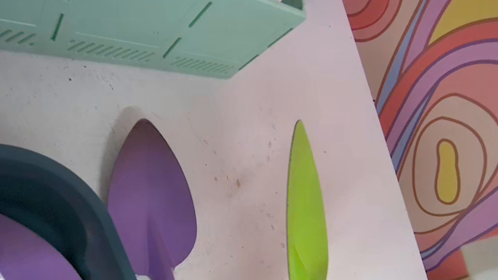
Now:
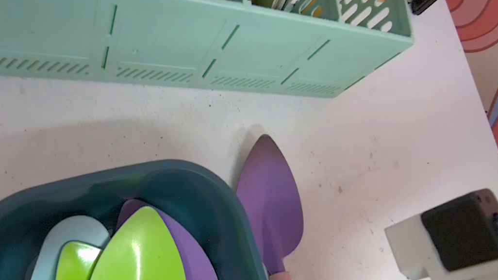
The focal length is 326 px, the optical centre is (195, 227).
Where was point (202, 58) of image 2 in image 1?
[41, 10]
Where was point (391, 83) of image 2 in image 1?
[288, 66]
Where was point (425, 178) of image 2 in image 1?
[322, 167]
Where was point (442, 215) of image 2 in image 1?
moved
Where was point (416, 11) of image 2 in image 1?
out of view
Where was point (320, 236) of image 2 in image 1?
[217, 237]
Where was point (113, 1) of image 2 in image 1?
out of view
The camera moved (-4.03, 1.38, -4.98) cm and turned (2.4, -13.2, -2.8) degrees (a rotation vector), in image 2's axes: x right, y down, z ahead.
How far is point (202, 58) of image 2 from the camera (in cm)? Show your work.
Same point in image 1: (41, 10)
Lens distortion: small, but non-square pixels can throw off triangulation
Depth: about 24.3 cm
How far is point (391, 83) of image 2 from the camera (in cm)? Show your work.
Same point in image 1: (288, 66)
Lens distortion: small, but non-square pixels can throw off triangulation
Depth: about 38.8 cm
